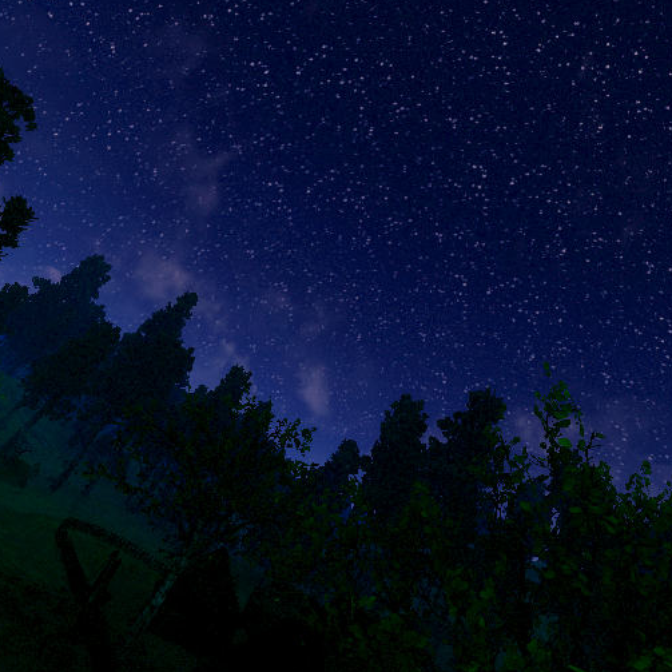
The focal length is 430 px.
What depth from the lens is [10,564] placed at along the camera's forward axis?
31146mm

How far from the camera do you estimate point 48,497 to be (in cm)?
7186

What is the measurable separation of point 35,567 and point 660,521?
142ft

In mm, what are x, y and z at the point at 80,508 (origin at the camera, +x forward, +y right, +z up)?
(76886, -44068, -30543)

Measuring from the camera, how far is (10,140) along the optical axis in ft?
224

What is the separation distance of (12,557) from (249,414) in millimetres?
22243

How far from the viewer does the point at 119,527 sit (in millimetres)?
78281

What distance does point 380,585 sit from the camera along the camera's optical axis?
18.7ft

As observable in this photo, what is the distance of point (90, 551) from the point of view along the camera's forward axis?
49074 mm

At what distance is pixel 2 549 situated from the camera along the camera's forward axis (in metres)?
33.6

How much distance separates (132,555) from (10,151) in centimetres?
5688

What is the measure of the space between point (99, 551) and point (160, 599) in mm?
34615

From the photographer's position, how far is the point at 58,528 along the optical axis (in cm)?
4643

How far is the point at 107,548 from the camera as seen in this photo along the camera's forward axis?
53.7 metres

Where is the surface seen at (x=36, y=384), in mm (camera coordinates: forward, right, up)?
(80561, -52955, -9100)

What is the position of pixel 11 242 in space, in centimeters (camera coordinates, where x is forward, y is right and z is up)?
(6637, -4633, 1307)
